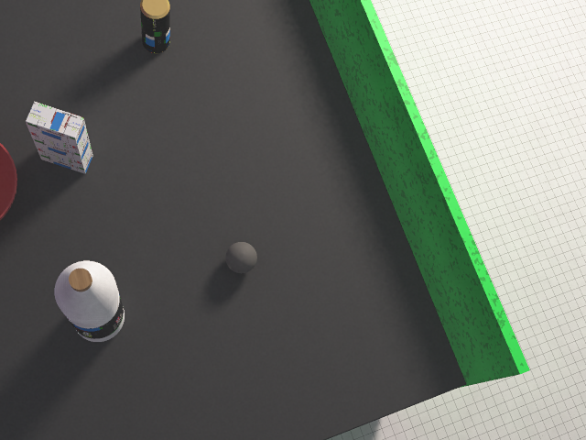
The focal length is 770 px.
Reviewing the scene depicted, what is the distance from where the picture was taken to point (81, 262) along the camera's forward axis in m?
1.12

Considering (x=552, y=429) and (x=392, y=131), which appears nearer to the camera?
(x=392, y=131)

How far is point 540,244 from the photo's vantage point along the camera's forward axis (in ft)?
7.90

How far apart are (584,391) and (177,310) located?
57.63 inches

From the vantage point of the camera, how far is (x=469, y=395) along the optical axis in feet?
7.32

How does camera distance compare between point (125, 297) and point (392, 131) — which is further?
point (392, 131)

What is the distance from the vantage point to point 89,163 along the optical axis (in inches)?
55.50

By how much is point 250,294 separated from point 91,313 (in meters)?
0.36

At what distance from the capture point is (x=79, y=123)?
4.114 ft

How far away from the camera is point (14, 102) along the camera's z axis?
1426 millimetres

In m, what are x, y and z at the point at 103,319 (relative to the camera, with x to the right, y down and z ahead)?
(-0.283, 0.149, 1.149)

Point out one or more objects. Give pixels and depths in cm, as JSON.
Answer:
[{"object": "bottle", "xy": [90, 301], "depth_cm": 108.0}, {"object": "ball", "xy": [241, 258], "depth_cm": 135.1}, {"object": "can", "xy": [155, 25], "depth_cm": 139.6}, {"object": "box", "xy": [59, 137], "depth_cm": 126.2}]

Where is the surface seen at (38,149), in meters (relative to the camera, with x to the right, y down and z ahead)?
(-0.448, -0.124, 1.355)

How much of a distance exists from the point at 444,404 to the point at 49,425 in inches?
50.14

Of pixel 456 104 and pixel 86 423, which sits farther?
pixel 456 104

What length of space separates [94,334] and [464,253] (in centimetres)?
65.2

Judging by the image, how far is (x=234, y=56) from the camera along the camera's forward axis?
60.03 inches

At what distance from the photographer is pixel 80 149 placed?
1305 mm
